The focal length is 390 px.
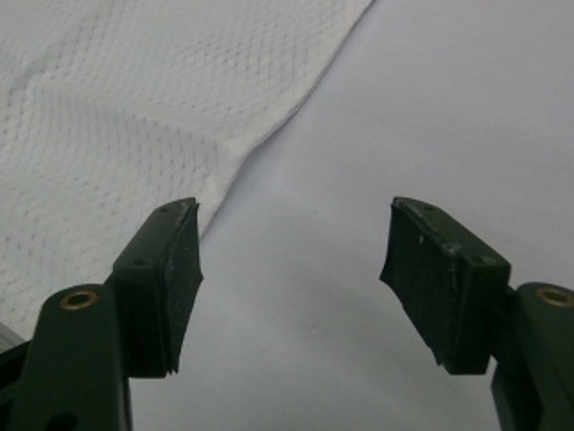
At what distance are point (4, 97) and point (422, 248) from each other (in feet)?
0.767

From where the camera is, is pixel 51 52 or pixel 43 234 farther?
pixel 51 52

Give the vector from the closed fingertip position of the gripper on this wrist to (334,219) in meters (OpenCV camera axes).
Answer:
(0.014, -0.005, 0.043)

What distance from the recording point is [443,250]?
77 mm

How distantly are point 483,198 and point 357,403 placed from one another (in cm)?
9.0

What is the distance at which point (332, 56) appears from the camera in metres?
0.197

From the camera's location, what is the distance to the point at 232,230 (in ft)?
0.518

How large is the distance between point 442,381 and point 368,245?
2.02 inches

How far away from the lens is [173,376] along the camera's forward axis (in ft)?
0.440

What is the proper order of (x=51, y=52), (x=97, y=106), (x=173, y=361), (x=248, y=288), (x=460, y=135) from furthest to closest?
(x=51, y=52) > (x=97, y=106) > (x=460, y=135) > (x=248, y=288) > (x=173, y=361)

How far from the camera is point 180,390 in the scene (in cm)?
13.1

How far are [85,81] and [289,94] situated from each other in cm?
11.4

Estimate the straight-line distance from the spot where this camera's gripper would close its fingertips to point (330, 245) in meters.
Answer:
0.041

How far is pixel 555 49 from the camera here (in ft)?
0.602

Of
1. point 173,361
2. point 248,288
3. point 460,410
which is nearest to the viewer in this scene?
point 173,361

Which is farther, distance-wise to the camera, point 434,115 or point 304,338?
point 434,115

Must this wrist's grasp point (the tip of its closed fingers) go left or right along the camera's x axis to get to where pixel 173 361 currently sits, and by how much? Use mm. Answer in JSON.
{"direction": "left", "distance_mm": 26}

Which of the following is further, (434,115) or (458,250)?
(434,115)

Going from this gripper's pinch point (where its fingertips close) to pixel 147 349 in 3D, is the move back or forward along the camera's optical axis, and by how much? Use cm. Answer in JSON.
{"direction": "back", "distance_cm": 4.2}

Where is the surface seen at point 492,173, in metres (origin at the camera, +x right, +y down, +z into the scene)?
(0.082, -0.017, 0.158)

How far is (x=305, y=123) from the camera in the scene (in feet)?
0.592

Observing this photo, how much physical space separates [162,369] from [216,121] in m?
0.134

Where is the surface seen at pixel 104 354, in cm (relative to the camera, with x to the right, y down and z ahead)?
(-2.6, 2.0, 5.5)

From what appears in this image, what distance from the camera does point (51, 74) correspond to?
21.1cm

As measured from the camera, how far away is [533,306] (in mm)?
67

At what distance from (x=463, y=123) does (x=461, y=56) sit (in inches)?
1.60

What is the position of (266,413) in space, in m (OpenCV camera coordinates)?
(-0.007, 0.064, 0.126)
